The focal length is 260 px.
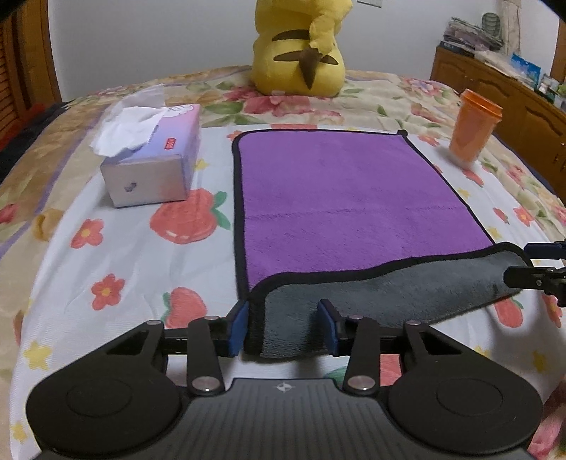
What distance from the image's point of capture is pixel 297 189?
0.903ft

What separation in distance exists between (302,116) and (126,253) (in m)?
0.422

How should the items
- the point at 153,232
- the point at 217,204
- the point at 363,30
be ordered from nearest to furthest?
the point at 153,232 < the point at 217,204 < the point at 363,30

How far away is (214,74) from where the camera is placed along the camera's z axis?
68.0cm

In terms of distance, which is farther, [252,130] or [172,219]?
[252,130]

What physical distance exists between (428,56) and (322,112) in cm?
164.8

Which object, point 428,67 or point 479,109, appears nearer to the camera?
point 479,109

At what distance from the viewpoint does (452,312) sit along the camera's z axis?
0.599 feet

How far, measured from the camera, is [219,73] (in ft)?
2.227

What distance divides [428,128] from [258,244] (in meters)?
0.548

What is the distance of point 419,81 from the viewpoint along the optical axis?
0.815 meters

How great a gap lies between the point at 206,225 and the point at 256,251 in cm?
5.9

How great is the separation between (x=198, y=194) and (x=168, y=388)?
0.780 feet

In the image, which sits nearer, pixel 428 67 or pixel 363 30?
pixel 363 30

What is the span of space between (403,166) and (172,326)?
0.345m

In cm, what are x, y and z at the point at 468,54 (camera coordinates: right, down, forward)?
(117.0, -121.9, 102.8)

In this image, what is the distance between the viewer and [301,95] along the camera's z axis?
54.8cm

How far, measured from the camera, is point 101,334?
0.153m

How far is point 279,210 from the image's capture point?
251 mm

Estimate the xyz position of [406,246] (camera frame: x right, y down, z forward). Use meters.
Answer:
(0.115, 0.002, 0.233)

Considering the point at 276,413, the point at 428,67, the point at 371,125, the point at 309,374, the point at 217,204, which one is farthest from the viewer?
the point at 428,67

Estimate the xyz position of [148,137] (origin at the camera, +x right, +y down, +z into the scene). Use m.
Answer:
(-0.141, -0.110, 0.227)

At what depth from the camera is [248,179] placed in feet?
0.928
